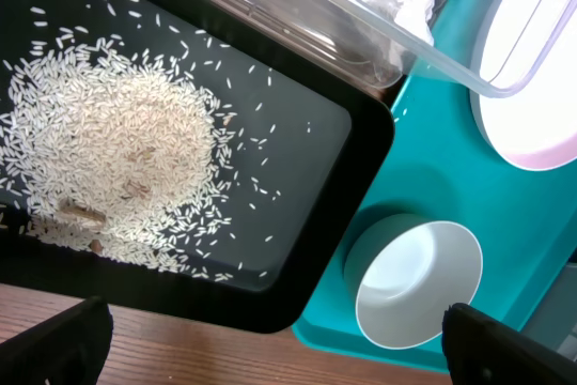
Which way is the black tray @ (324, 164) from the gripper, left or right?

right

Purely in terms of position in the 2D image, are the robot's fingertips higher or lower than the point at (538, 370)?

higher

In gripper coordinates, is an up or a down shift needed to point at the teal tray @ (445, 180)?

down

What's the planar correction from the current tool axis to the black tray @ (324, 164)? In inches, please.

right: 1.4 inches / down: 1.1 inches

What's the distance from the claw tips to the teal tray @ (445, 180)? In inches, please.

10.6 inches

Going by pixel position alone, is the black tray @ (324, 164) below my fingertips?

no

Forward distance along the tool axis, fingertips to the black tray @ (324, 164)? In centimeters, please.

18.4 centimeters

